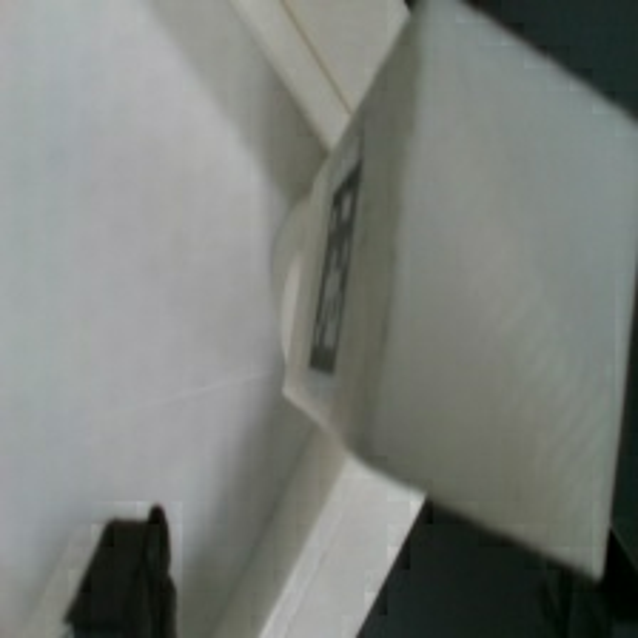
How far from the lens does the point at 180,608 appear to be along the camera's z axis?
15.8 cm

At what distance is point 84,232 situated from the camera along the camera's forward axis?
0.431 ft

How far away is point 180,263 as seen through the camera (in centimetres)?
13.9

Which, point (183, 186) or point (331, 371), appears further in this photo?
point (183, 186)

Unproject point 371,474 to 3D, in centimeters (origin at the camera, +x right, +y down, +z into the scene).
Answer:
(1.5, 2.7, 13.6)

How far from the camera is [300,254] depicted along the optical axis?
0.12 metres

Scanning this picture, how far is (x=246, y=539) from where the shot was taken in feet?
0.52

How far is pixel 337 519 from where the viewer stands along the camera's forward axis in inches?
5.36

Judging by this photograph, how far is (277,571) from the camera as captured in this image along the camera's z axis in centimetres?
14.1

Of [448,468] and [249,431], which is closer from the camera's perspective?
[448,468]

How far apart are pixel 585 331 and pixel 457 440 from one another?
18mm

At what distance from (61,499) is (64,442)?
0.01 m

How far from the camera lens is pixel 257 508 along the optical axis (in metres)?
0.16

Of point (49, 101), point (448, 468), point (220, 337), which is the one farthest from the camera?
point (220, 337)

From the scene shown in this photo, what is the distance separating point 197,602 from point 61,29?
0.11m

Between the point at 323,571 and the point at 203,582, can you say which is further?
the point at 203,582

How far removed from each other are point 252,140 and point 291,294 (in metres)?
0.03

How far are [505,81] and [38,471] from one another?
0.478ft

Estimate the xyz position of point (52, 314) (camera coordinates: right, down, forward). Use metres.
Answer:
(-0.080, 0.000, 0.133)

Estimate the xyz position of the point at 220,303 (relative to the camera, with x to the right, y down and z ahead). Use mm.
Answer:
(-33, -2, 144)

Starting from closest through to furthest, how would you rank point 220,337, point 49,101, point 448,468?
point 448,468
point 49,101
point 220,337

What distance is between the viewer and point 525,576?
0.20 m

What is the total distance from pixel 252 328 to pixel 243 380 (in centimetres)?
1.0
